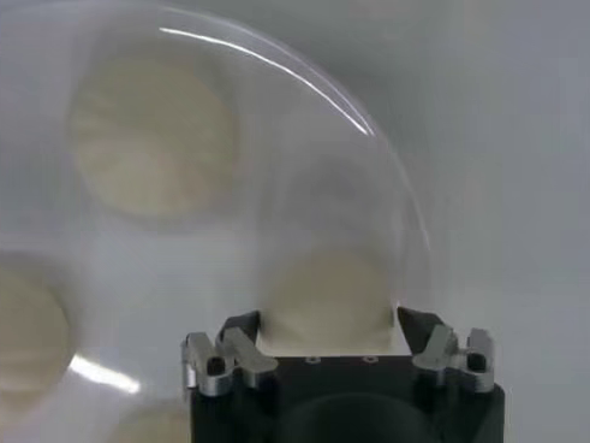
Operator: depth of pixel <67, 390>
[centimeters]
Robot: 21.9
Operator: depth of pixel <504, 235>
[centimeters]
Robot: 27.7
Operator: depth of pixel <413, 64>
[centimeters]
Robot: 25.9
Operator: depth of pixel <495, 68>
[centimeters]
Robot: 27.2
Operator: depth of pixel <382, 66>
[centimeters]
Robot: 25.4
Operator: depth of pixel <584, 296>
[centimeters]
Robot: 29.5
